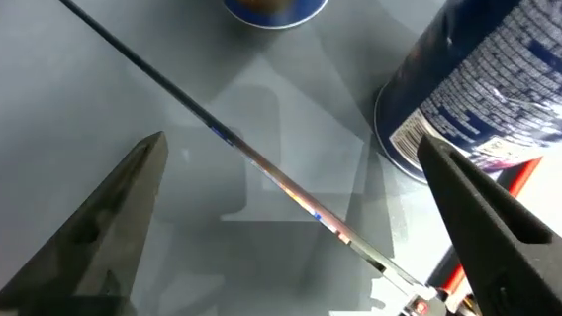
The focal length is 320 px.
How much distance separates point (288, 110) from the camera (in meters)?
0.178

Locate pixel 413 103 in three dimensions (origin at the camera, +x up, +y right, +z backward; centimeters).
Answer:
(2.1, 5.1, -12.8)

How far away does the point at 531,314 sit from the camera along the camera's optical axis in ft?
0.247

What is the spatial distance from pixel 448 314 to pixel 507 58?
0.117 m

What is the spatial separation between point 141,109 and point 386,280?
154mm

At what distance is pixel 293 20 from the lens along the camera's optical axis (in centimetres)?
18.6

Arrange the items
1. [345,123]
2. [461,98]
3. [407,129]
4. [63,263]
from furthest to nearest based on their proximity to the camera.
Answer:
[345,123], [407,129], [461,98], [63,263]

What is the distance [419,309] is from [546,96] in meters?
0.106

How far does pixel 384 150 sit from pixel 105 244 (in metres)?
0.134

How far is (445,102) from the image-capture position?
111mm

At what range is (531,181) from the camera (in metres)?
0.170

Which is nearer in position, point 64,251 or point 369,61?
point 64,251

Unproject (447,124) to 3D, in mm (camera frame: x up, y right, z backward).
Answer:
(12, 58, -117)

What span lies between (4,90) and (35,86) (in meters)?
0.018

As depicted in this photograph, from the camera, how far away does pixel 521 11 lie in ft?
0.255

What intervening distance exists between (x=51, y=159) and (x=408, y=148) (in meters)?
0.182

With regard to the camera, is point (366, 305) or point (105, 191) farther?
point (366, 305)

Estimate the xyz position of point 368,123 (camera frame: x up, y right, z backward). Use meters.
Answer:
(0.018, 0.046, -0.175)

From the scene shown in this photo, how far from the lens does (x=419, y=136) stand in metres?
0.134

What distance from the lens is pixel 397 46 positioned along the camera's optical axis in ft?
0.614

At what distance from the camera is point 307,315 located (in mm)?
149

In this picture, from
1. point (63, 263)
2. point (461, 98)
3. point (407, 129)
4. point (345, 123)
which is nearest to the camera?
point (63, 263)
